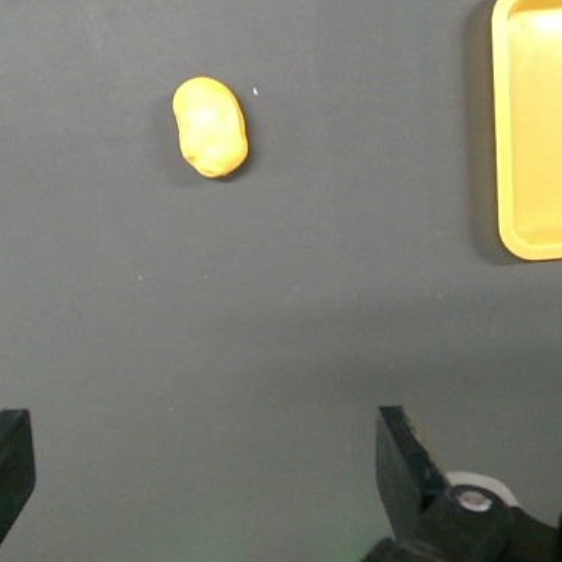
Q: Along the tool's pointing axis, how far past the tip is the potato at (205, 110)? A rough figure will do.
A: Roughly 385 mm
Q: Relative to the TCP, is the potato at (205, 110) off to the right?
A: No
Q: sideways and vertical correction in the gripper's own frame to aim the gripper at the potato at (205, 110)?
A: 24 mm left, 132 mm up
